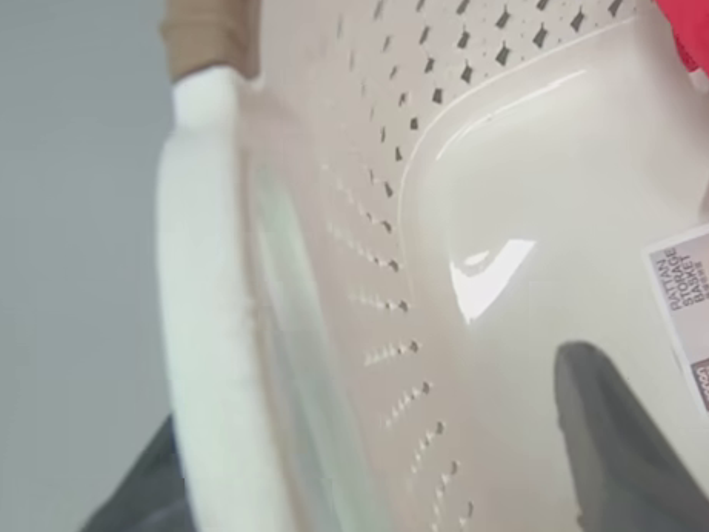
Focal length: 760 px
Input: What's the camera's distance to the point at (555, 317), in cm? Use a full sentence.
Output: Along the camera's viewing axis, the point at (555, 317) is 25.9 centimeters out.
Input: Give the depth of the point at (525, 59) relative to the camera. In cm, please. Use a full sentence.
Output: The point at (525, 59) lies at roughly 24.6 centimeters from the camera.
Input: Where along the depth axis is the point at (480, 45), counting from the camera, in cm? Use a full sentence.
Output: The distance between the lens and the point at (480, 45) is 22.6 centimeters.
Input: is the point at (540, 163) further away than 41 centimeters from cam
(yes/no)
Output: No.
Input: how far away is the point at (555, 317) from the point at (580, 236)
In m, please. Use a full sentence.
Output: In the real scene, the point at (580, 236) and the point at (555, 317) are separated by 0.030 meters, point to point.
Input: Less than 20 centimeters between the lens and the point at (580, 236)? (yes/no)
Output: No.
